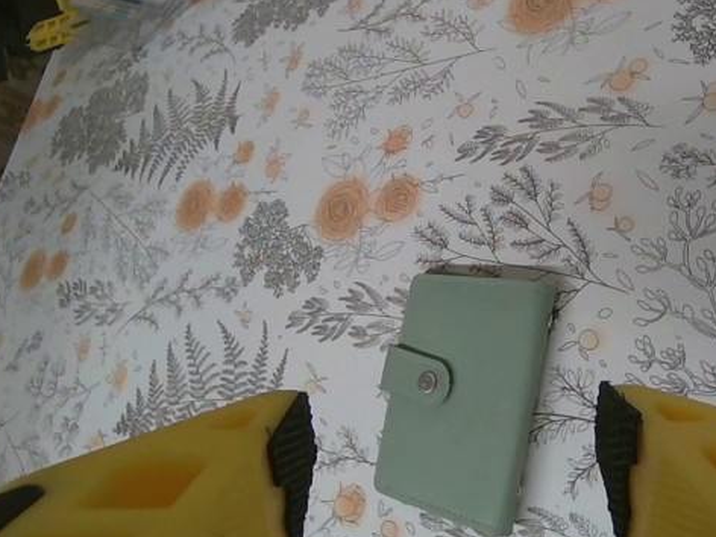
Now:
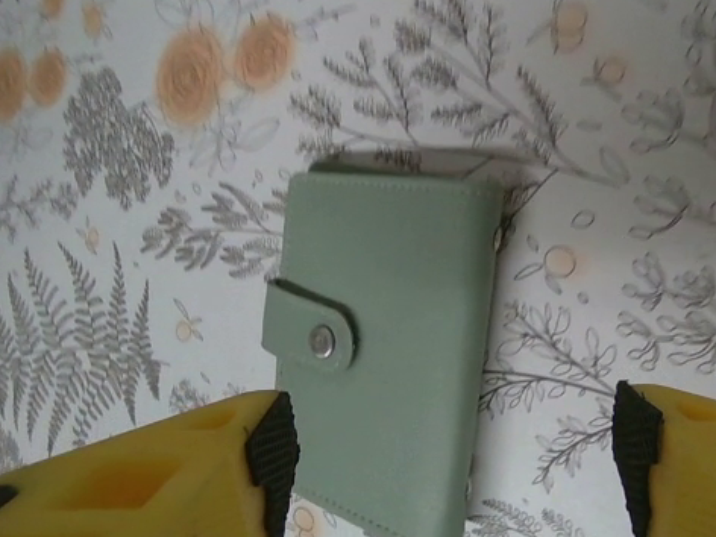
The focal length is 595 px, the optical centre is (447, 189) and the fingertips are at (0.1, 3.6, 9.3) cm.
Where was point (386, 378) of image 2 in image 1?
[470, 407]
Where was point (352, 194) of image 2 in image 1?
[457, 287]
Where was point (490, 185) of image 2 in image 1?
[548, 286]
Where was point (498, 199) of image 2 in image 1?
[552, 295]
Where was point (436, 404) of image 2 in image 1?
[503, 424]
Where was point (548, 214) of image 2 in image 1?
[582, 309]
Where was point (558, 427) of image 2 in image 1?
[583, 451]
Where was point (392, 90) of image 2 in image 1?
[485, 227]
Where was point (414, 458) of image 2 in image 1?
[485, 463]
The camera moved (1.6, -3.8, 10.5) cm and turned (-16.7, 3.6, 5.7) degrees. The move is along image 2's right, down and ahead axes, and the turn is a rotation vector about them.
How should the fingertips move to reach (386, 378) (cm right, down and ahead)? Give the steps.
Same point in image 1: (470, 407)
Lens distortion: small
Without the rotation = (470, 407) rotated by (16.7, -3.6, -5.7) degrees = (444, 223)
Disparity in y = 223 - 378 = -155 px
Pixels from centre = 223 - 189 = 34 px
Depth = (focal length * move down - pixels from centre * move ahead) / disparity = (595 * (-3.8) - 34 * 10.5) / (-155) = (-2261 - 357) / (-155) = -2618 / (-155) = 16.9 cm
Right of the camera = (x - centre x) * depth / focal length = (386 - 447) * 16.9 / 595 = -1.7 cm
Down from the camera = (y - centre y) * depth / focal length = (378 - 189) * 16.9 / 595 = 5.4 cm
Offset = (right, down, depth) - fingertips = (-1.7, 5.4, 16.9) - (0.1, 3.6, 9.3) = (-1.8, 1.8, 7.6) cm
Would the fingertips close on that exact spot? no
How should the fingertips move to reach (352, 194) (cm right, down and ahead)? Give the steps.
Same point in image 1: (457, 287)
Lens distortion: small
Without the rotation = (457, 287) rotated by (16.7, -3.6, -5.7) degrees = (420, 113)
Disparity in y = 113 - 194 = -81 px
Pixels from centre = 113 - 189 = -76 px
Depth = (focal length * move down - pixels from centre * move ahead) / disparity = (595 * (-3.8) - (-76) * 10.5) / (-81) = (-2261 - (-798)) / (-81) = -1463 / (-81) = 18.1 cm
Right of the camera = (x - centre x) * depth / focal length = (352 - 447) * 18.1 / 595 = -2.9 cm
Down from the camera = (y - centre y) * depth / focal length = (194 - 189) * 18.1 / 595 = 0.2 cm
Offset = (right, down, depth) - fingertips = (-2.9, 0.2, 18.1) - (0.1, 3.6, 9.3) = (-3.0, -3.4, 8.8) cm
Would the fingertips close on that exact spot? no
